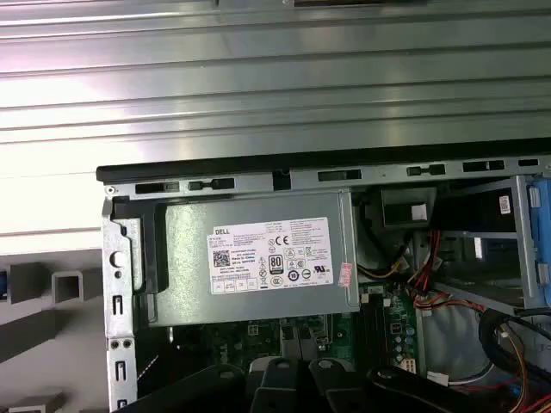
The range from the camera to the spot at pixel x=189, y=228 is 21.5 centimeters.
Measured in 3D, the distance from the spot at pixel x=189, y=228 to the power-supply box near x=257, y=258 is 4.7 centimeters.
From the camera's viewpoint, the farther of the spot at pixel x=359, y=233 and the power-supply box near x=257, y=258 is the spot at pixel x=359, y=233.
